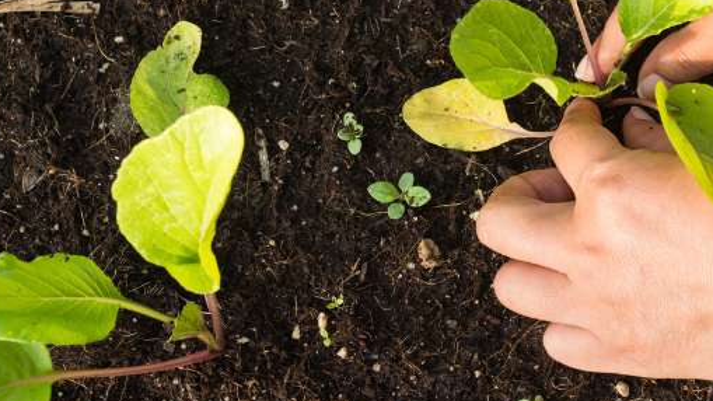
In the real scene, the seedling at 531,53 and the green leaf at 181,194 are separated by 138 millimetres, point to point.
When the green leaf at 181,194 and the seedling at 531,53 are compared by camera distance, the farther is the seedling.
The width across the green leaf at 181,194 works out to 35 millimetres.
